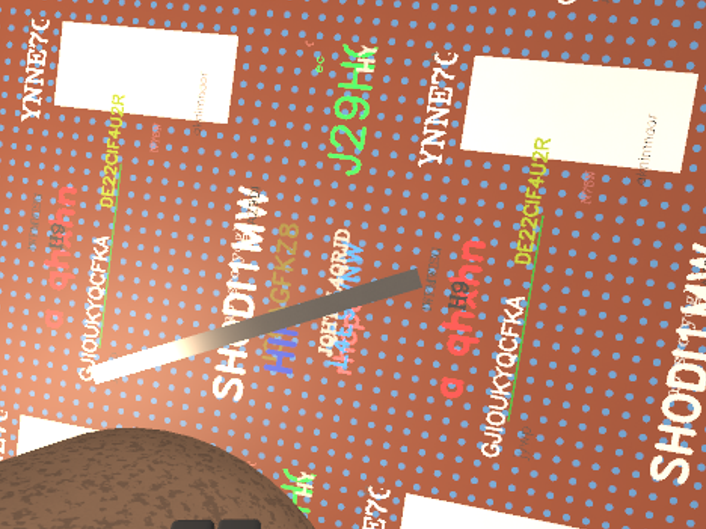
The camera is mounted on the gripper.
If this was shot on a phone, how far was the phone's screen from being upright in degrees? 84°
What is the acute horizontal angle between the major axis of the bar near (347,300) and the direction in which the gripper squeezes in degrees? 17°
